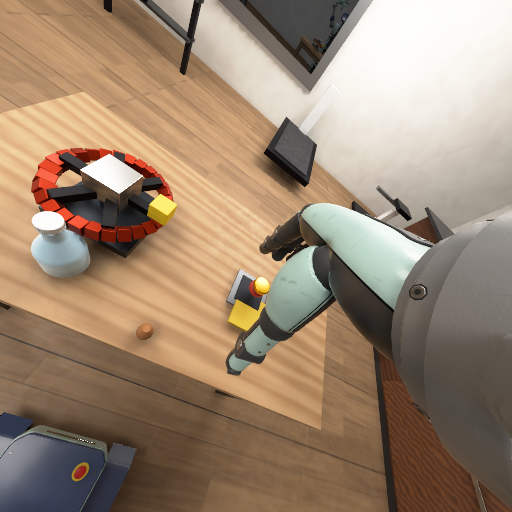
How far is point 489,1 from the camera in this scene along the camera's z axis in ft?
6.914

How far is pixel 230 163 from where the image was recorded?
7.640 feet

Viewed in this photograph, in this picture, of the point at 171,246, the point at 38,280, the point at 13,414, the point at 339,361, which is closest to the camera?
the point at 38,280

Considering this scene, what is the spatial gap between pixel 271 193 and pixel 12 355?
2409 millimetres

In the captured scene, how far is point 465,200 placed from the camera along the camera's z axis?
355.8 centimetres

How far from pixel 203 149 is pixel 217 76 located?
1.977m

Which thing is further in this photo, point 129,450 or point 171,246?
point 129,450

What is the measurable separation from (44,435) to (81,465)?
173 mm

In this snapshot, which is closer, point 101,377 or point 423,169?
point 101,377

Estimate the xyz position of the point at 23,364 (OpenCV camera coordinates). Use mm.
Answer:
(-1036, 484, 877)

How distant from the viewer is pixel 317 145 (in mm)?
3562

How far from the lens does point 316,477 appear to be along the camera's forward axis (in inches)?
51.28

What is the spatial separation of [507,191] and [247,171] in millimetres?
4392

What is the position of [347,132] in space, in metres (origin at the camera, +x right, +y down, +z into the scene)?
(1.533, -2.069, 3.297)

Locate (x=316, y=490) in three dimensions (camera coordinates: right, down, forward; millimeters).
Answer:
(390, 1511, 1268)

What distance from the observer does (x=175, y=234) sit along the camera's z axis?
68.1 centimetres

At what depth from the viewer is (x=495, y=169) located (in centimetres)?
312.2

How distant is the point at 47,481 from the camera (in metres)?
0.670

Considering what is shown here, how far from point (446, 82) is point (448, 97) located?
194mm

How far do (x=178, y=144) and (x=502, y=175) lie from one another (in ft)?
16.007

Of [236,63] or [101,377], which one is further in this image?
[236,63]

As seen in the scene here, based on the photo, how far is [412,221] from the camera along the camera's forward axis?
411.4 centimetres

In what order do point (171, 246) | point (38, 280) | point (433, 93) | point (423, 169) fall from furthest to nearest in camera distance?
point (423, 169), point (433, 93), point (171, 246), point (38, 280)
